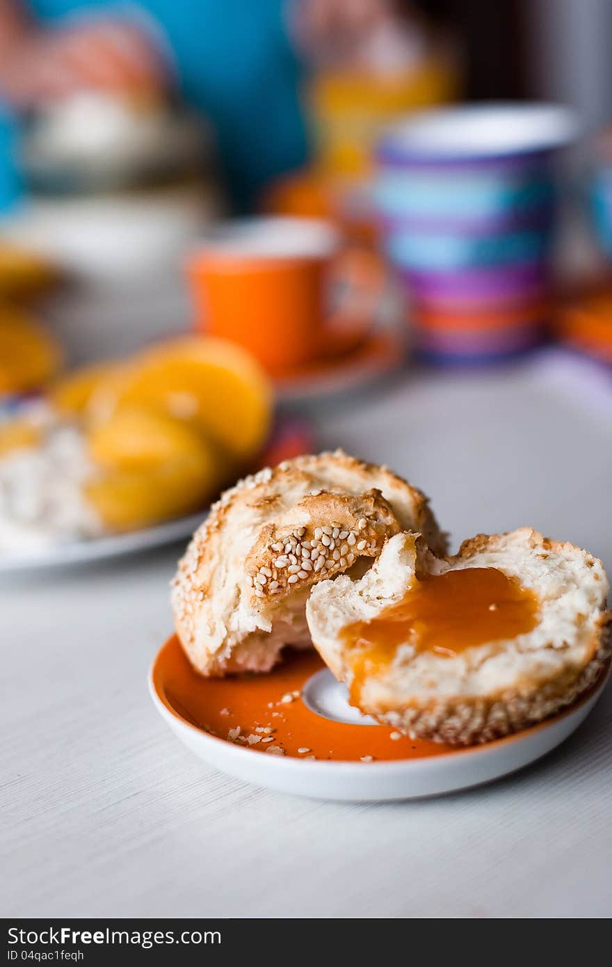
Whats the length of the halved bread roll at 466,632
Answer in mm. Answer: 92
